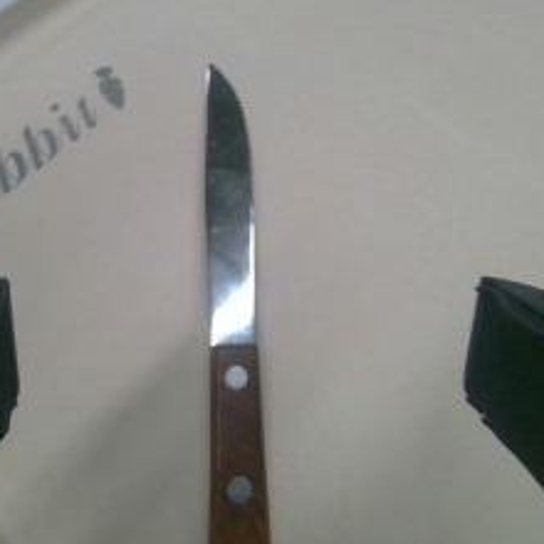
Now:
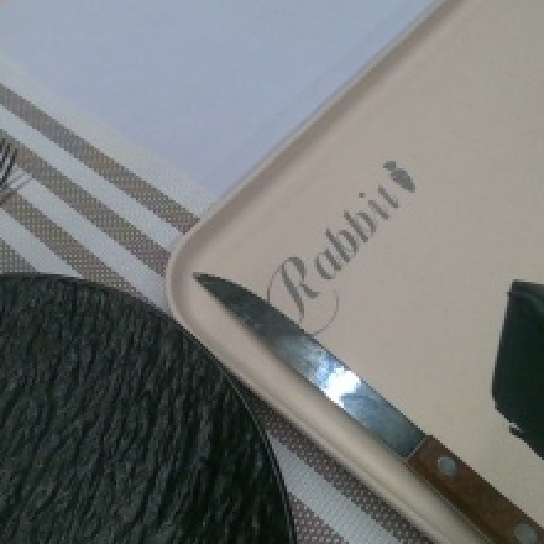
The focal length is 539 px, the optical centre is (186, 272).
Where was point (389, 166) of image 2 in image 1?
[102, 73]
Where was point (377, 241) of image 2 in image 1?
[52, 168]
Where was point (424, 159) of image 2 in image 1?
[148, 67]
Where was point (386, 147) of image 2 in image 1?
[108, 47]
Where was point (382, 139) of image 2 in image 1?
[105, 37]
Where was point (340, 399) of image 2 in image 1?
out of view
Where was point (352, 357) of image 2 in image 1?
out of view
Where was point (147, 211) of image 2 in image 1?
out of view
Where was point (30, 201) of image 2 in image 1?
out of view
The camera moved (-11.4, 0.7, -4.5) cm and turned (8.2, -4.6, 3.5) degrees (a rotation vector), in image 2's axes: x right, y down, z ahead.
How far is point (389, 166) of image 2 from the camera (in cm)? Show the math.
Same point in image 1: (102, 73)
Lens distortion: small
Without the rotation = (102, 73) rotated by (-8.2, 4.6, -3.5) degrees = (139, 162)
Shift in x = 139 - 389 = -250 px
Pixels from centre = 139 - 186 = -47 px
Depth = (focal length * move right - pixels from centre * move ahead) / shift = (539 * (-11.4) - (-47) * (-4.5)) / (-250) = (-6144.6 - 211.5) / (-250) = -6356.1 / (-250) = 25.4 cm
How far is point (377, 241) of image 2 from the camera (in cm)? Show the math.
Same point in image 1: (52, 168)
Lens distortion: small
Without the rotation = (52, 168) rotated by (-8.2, 4.6, -3.5) degrees = (95, 254)
Shift in x = 95 - 377 = -282 px
Pixels from centre = 95 - 186 = -91 px
Depth = (focal length * move right - pixels from centre * move ahead) / shift = (539 * (-11.4) - (-91) * (-4.5)) / (-282) = (-6144.6 - 409.5) / (-282) = -6554.1 / (-282) = 23.2 cm
